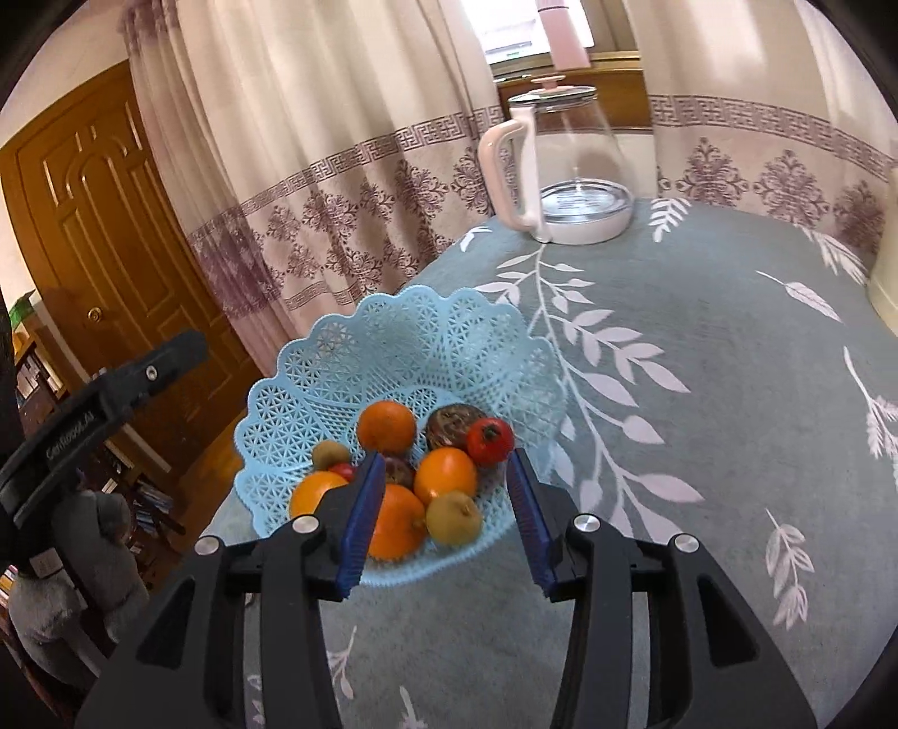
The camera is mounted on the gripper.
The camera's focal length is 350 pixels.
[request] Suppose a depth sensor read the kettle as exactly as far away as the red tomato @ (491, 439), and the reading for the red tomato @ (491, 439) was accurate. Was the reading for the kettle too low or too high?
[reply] too low
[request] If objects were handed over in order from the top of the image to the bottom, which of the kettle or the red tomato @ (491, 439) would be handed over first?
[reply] the kettle
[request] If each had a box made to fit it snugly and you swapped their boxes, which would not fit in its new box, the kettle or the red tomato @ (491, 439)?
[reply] the kettle
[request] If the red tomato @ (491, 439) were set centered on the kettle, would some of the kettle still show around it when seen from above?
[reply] yes
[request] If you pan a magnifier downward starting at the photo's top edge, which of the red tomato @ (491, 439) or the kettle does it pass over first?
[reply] the kettle
